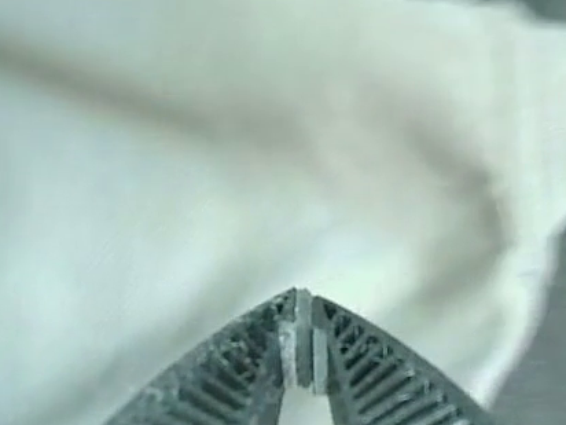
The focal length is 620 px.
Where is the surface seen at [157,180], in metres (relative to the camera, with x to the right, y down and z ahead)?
(-0.030, -0.008, 0.153)

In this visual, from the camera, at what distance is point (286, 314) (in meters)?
0.125

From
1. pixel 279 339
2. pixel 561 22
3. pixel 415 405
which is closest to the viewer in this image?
pixel 415 405

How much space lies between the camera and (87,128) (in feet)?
0.499

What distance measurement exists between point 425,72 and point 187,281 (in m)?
0.076

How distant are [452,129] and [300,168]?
3.7 centimetres

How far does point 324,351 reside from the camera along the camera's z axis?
0.382 feet

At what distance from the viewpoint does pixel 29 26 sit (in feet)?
0.481

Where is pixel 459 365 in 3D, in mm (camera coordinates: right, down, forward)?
(44, 38, 151)

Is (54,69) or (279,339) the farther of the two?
(54,69)

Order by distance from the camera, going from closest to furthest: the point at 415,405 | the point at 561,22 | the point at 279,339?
1. the point at 415,405
2. the point at 279,339
3. the point at 561,22

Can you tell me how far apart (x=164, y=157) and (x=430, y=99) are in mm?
65

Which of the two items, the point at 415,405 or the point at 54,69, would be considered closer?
the point at 415,405

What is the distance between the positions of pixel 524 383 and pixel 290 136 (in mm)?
91

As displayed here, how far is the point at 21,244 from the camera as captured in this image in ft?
0.513

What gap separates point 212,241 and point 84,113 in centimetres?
4.2

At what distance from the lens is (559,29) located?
14.6cm

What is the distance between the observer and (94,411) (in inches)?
6.35

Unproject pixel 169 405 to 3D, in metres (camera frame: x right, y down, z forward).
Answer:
(-0.017, 0.029, 0.098)

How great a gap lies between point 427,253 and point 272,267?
0.126ft

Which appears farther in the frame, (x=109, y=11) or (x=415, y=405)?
(x=109, y=11)

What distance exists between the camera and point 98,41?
0.147 meters

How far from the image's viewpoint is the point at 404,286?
5.93 inches
